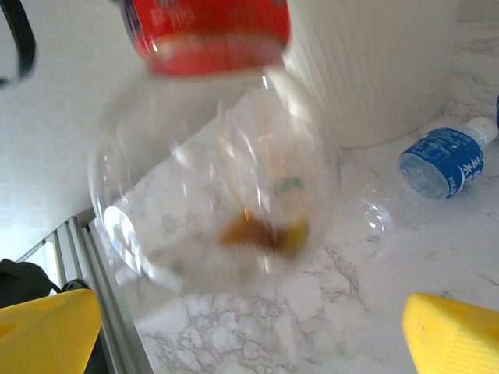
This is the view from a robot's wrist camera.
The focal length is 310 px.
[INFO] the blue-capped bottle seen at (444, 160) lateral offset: 18 cm right.
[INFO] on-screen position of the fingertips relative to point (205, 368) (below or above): Above.
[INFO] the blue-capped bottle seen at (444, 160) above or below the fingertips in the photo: Above.
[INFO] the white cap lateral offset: 24 cm right.
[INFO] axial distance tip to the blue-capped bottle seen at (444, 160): 21 cm.
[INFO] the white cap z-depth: 31 cm.
